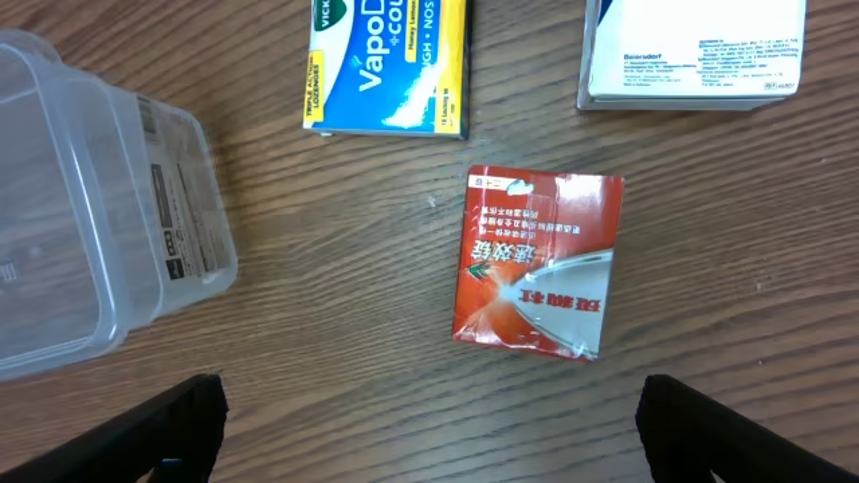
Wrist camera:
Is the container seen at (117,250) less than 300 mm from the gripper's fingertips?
yes
